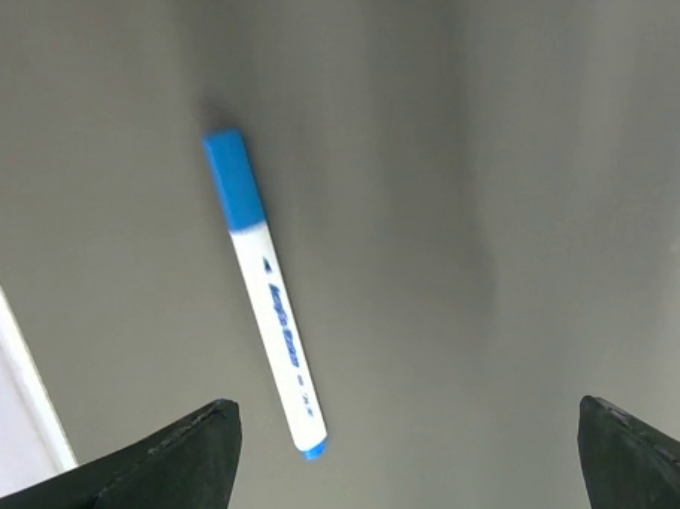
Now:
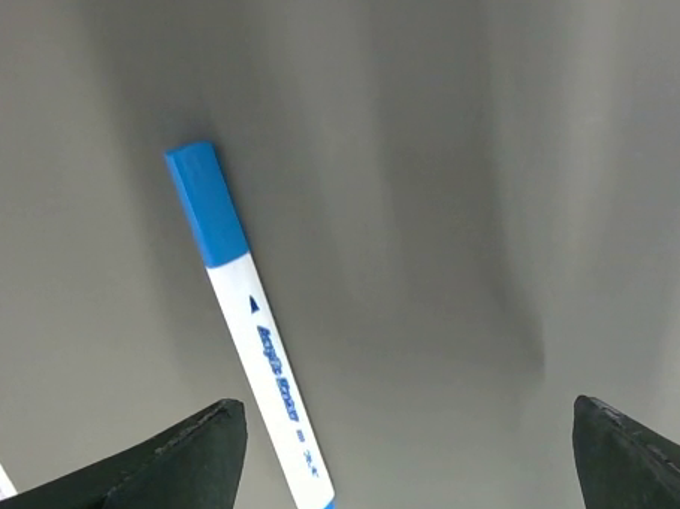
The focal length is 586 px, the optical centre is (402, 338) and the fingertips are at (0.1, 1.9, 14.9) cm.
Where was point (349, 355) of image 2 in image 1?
[344, 313]
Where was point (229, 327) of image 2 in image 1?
[246, 284]
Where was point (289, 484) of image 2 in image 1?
[288, 421]
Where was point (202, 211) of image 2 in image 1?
[230, 187]
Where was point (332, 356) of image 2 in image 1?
[330, 313]
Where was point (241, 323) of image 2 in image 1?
[256, 281]
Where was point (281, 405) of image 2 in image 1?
[285, 352]
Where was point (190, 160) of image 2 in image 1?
[222, 144]
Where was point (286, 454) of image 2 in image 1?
[287, 395]
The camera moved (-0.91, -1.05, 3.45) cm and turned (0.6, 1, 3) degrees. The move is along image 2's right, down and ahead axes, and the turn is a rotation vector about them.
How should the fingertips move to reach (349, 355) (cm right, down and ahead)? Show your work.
Same point in image 1: (344, 313)
Lens distortion: small
With the camera's turn undone = (344, 313) rotated by (-0.6, -1, -3) degrees = (333, 322)
Disparity in y = 322 − 355 = -33 px
Pixels from centre = 322 − 338 = -16 px
Depth = (focal length × move down − pixels from centre × move ahead) ÷ disparity = (586 × (-1.05) − (-16) × 3.45) ÷ (-33) = (-615.3 − (-55.2)) ÷ (-33) = -560.1 ÷ (-33) = 17.0 cm
Right of the camera = (x − centre x) × depth ÷ focal length = (349 − 402) × 17.0 ÷ 586 = -1.5 cm
Down from the camera = (y − centre y) × depth ÷ focal length = (355 − 338) × 17.0 ÷ 586 = 0.5 cm
Offset = (right, down, depth) − fingertips = (-1.5, 0.5, 17.0) − (0.1, 1.9, 14.9) = (-1.6, -1.4, 2.1) cm
Between the fingers? no
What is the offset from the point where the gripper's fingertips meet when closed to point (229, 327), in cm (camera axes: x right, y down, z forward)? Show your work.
Same point in image 1: (246, 284)
Lens distortion: small
With the camera's turn undone = (246, 284) rotated by (-0.6, -1, -3) degrees = (233, 298)
Disparity in y = 298 − 327 = -29 px
Pixels from centre = 298 − 338 = -40 px
Depth = (focal length × move down − pixels from centre × move ahead) ÷ disparity = (586 × (-1.05) − (-40) × 3.45) ÷ (-29) = (-615.3 − (-138)) ÷ (-29) = -477.3 ÷ (-29) = 16.5 cm
Right of the camera = (x − centre x) × depth ÷ focal length = (229 − 402) × 16.5 ÷ 586 = -4.9 cm
Down from the camera = (y − centre y) × depth ÷ focal length = (327 − 338) × 16.5 ÷ 586 = -0.3 cm
Offset = (right, down, depth) − fingertips = (-4.9, -0.3, 16.5) − (0.1, 1.9, 14.9) = (-5.0, -2.2, 1.6) cm
Between the fingers? no
